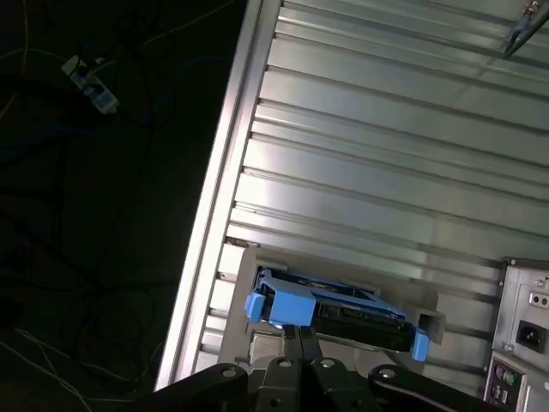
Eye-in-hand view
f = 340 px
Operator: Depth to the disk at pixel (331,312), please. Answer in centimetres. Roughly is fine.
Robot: Around 22 centimetres.
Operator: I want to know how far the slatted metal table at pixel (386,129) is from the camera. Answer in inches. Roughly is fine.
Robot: Around 15 inches.
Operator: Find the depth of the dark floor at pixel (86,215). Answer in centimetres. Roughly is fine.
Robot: Around 118 centimetres.
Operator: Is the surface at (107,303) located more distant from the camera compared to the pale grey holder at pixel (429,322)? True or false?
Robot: True.
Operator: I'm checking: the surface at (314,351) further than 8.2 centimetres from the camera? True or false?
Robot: True.
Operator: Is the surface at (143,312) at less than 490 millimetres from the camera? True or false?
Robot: False.
